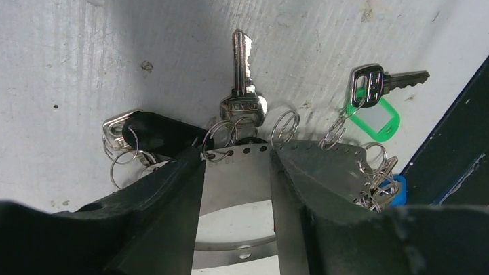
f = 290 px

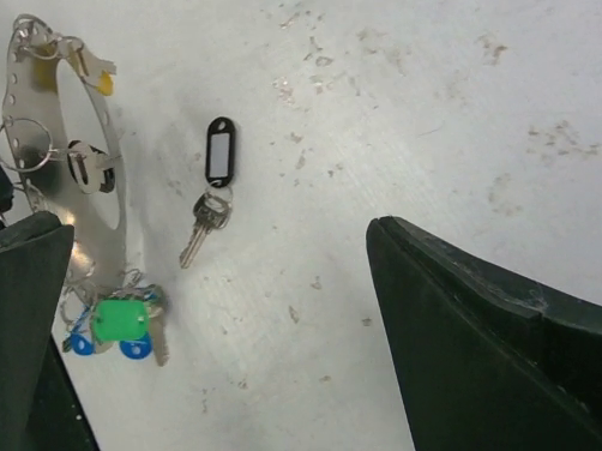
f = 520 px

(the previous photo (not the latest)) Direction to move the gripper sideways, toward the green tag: right.
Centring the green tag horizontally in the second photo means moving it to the right.
